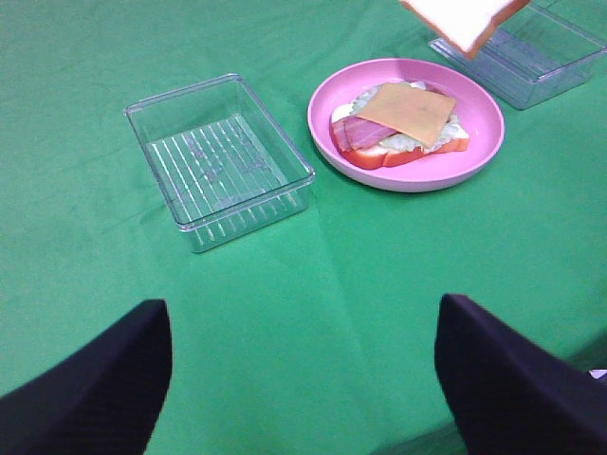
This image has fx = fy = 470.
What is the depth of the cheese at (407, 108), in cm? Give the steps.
Real size ≈ 8.5 cm
Edge pixels: (376, 94), (444, 124)
Apparent size = √((444 - 376)² + (124 - 94)²) = 74 px
Depth = focal length · real size / apparent size = 470 · 8.5 / 74 = 54.0 cm
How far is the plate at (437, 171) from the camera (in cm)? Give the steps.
Real size ≈ 20.8 cm
Edge pixels: (308, 125), (504, 125)
Apparent size = 504 - 308 = 196 px
Depth = focal length · real size / apparent size = 470 · 20.8 / 196 = 49.9 cm
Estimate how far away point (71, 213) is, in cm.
46.8
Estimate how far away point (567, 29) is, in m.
0.613
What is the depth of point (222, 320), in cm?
39.0
